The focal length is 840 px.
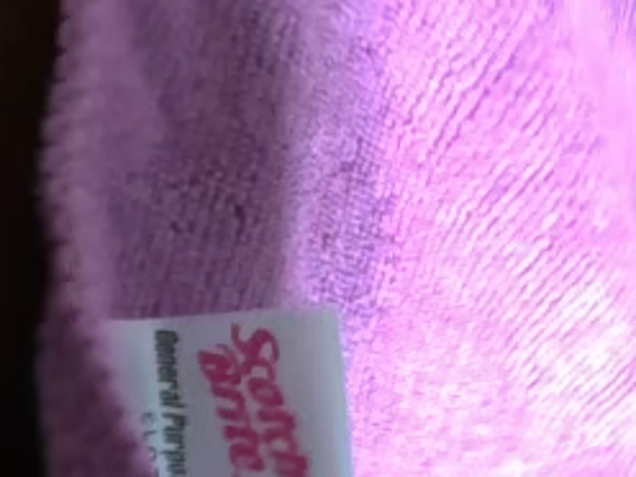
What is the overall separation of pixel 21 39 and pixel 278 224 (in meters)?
0.04

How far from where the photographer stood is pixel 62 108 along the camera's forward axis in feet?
0.26

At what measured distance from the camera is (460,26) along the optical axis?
12.7 cm

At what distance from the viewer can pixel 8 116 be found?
0.242 feet

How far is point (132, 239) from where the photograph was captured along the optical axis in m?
0.09

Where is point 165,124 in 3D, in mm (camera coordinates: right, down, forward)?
(-17, -12, 90)

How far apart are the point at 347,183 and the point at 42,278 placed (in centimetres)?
4.8

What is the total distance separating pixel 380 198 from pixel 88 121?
0.05 meters

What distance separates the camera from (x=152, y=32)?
0.287ft

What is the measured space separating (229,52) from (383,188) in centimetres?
3.5

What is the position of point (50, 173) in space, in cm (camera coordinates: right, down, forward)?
(-2.6, -0.6, 7.8)

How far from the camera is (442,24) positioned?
124mm

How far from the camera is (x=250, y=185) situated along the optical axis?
10.0 cm

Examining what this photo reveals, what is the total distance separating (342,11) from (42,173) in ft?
0.16

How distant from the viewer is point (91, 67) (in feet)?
0.26

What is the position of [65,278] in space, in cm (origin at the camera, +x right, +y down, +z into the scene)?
(-2.5, 0.4, 8.0)

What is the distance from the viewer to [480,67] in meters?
0.13
